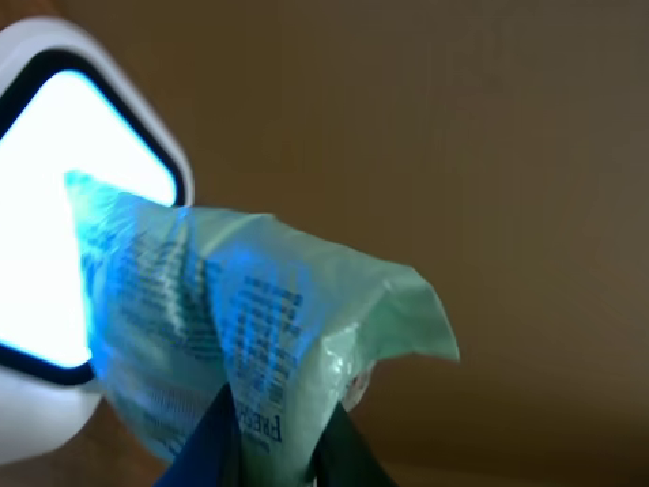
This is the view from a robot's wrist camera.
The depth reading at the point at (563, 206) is 270 millimeters.
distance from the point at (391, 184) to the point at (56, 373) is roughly 209 millimeters
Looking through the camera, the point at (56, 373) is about 126 millimeters away.
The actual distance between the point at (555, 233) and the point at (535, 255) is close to 23 millimeters.
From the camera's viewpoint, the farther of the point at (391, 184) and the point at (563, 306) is the point at (563, 306).
